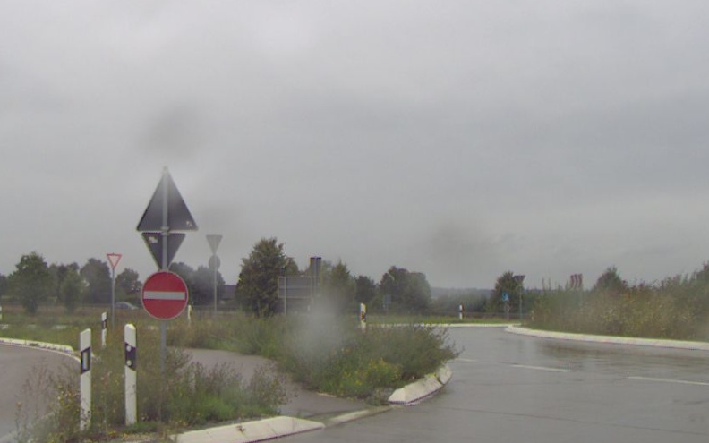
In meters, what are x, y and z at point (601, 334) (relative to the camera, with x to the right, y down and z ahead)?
(6.97, 3.19, 27.17)

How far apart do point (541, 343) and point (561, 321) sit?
3536 millimetres

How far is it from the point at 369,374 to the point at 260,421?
386 cm

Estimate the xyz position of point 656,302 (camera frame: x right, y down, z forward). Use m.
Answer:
(9.32, 2.55, 30.07)

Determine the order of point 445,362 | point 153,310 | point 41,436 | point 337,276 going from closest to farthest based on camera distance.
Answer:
1. point 41,436
2. point 153,310
3. point 445,362
4. point 337,276

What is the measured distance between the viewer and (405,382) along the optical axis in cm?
1402

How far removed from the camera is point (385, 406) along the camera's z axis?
13.4 metres

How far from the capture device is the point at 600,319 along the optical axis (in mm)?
30215

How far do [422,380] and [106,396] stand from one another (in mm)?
6069

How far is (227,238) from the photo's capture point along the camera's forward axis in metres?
11.0

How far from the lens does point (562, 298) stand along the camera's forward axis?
35.9 meters

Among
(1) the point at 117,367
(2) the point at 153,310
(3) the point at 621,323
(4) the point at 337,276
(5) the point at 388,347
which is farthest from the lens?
(4) the point at 337,276

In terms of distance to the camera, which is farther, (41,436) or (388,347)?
(388,347)

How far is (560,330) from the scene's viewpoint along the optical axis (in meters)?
29.4

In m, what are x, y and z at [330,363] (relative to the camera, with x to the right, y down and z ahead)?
(-0.42, 2.23, 14.45)

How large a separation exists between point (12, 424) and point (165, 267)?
131 inches

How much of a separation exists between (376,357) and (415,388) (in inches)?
30.4

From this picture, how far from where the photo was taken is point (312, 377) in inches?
563

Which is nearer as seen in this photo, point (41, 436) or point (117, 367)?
point (41, 436)

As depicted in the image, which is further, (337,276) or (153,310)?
(337,276)

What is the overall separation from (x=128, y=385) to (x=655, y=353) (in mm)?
21458

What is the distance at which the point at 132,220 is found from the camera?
10.8m

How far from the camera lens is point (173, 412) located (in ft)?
34.0
